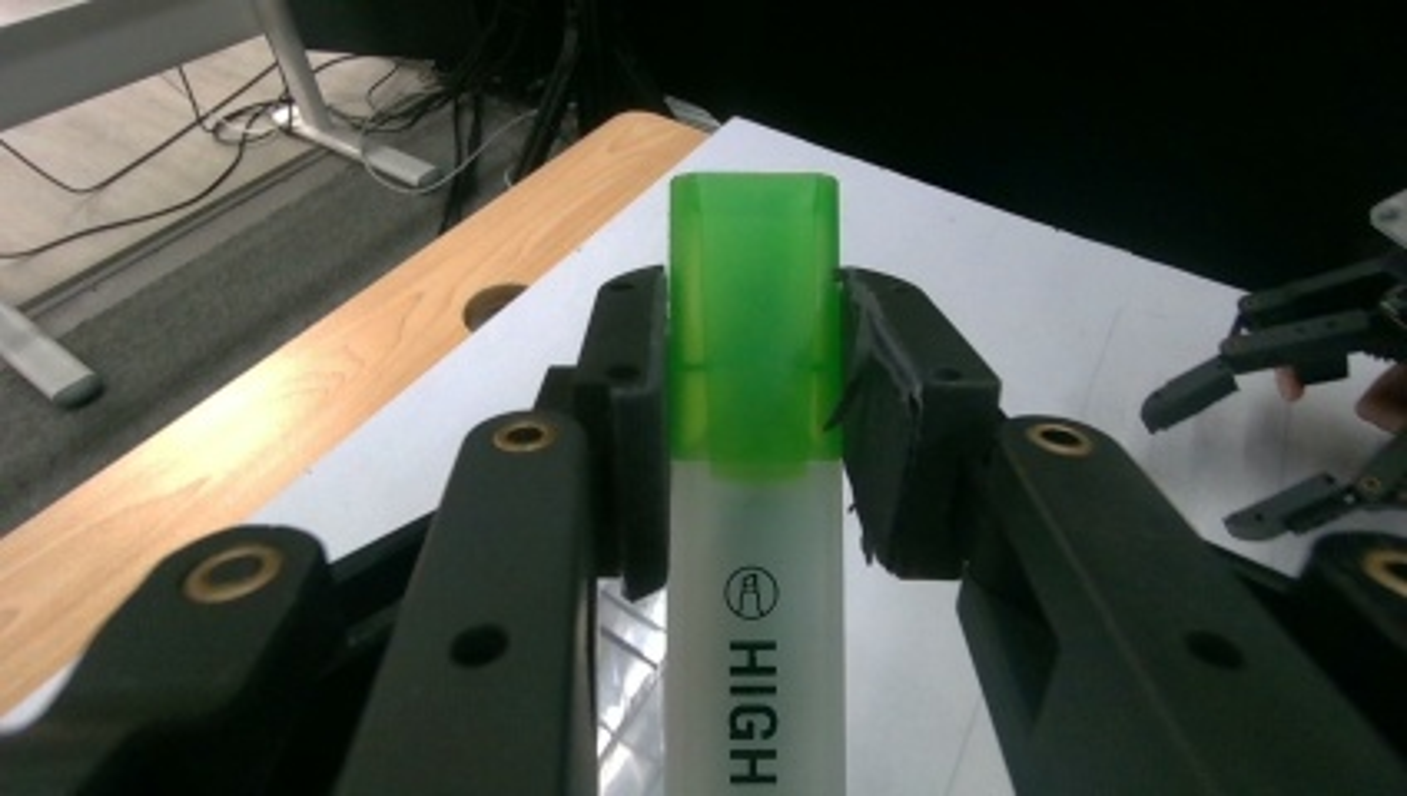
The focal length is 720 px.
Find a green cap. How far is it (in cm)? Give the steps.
Pixel: (754, 223)
Endpoints: (754, 174), (754, 475)
Apparent size = 475 - 174 = 301 px
True size ≈ 3.8 cm
Depth = focal length · true size / apparent size = 720 · 3.8 / 301 = 9.1 cm
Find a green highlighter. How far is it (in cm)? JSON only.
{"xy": [754, 681], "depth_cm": 9.6}
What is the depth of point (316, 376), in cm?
39.6
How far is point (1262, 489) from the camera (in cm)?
34.7
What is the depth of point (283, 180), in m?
1.622
